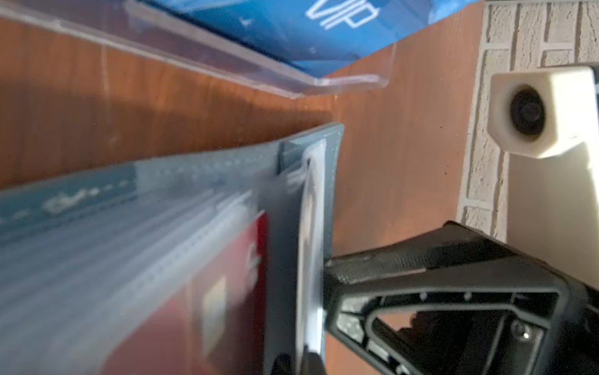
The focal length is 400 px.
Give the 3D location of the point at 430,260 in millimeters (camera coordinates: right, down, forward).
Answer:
(55, 28, 174)

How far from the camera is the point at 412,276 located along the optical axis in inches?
5.75

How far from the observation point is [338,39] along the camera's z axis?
0.100 meters

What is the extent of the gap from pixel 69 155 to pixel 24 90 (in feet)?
0.041

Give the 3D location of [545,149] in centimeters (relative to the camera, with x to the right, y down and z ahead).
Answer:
(9.2, -1.4, 15.1)

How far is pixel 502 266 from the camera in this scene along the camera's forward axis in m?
0.154

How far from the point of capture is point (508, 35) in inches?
27.59

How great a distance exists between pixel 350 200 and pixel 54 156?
15.1cm

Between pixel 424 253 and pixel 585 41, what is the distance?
2.261ft

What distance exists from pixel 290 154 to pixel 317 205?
0.096 ft

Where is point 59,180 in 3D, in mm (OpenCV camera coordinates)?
(-39, -1, 66)

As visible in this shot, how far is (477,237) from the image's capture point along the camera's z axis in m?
0.180

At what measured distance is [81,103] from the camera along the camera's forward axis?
6.9 centimetres

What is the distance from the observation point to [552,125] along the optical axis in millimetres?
146

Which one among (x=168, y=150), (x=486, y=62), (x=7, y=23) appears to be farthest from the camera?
(x=486, y=62)

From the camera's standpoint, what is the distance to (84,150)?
71mm

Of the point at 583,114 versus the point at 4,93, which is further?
the point at 583,114

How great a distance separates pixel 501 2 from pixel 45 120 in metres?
0.812

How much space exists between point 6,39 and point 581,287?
0.181 meters

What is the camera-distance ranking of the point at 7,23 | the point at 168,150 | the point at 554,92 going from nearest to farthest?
the point at 7,23 < the point at 168,150 < the point at 554,92

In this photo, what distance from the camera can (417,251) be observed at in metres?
0.171

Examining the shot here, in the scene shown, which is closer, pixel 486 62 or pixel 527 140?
pixel 527 140
